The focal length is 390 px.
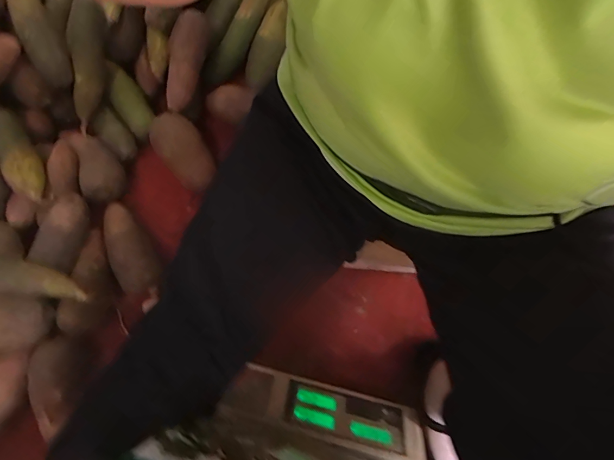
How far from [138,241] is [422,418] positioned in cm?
52.9

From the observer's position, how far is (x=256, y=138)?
0.438 metres

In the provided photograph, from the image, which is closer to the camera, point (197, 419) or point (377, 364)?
point (197, 419)

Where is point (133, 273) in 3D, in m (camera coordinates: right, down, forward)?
(-0.287, 0.072, 0.618)

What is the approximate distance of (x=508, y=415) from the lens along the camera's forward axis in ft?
1.377

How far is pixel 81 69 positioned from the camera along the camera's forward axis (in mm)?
639

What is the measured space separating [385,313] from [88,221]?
534mm

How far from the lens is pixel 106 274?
24.39 inches

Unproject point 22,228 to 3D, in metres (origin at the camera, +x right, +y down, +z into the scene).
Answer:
(-0.506, -0.003, 0.646)

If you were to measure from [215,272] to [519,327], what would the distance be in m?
0.340

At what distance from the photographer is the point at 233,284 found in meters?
0.441

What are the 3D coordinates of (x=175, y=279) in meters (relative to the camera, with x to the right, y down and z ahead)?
(-0.146, 0.055, 0.420)

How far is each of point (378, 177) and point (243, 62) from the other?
1.777 feet

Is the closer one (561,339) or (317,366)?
(561,339)

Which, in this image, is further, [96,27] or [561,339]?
[96,27]

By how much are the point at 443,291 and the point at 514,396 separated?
0.142 metres

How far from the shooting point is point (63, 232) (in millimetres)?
601

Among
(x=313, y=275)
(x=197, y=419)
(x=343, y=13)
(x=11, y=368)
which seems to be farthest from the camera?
(x=11, y=368)

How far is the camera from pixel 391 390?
636 mm

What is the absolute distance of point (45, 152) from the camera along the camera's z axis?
0.673m

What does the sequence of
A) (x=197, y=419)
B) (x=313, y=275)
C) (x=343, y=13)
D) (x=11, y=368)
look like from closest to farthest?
(x=343, y=13), (x=197, y=419), (x=313, y=275), (x=11, y=368)

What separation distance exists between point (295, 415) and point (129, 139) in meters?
0.569

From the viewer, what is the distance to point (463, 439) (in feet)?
1.440
